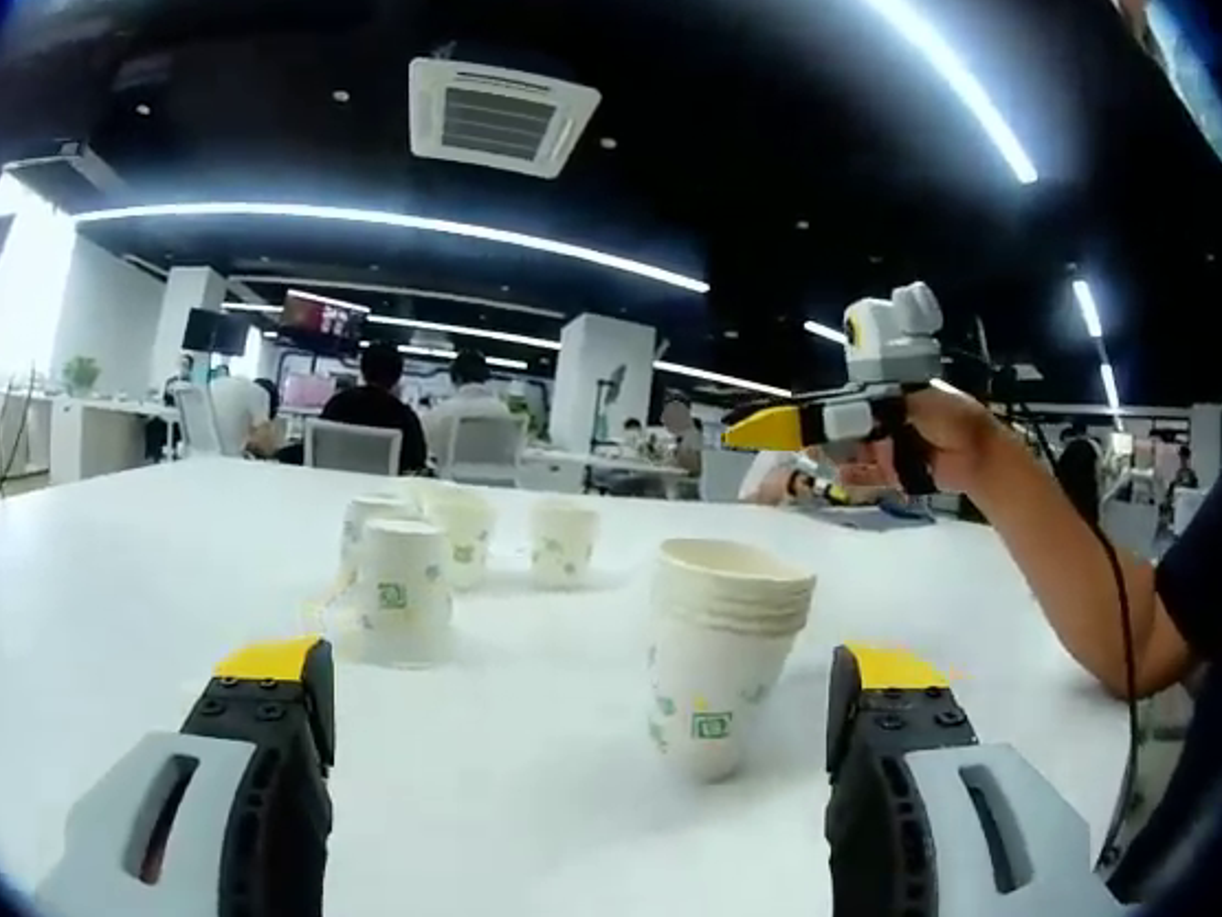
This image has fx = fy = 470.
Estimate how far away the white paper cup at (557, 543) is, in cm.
44.7
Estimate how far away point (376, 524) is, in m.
0.255
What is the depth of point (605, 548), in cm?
61.7
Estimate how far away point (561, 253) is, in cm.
420.2
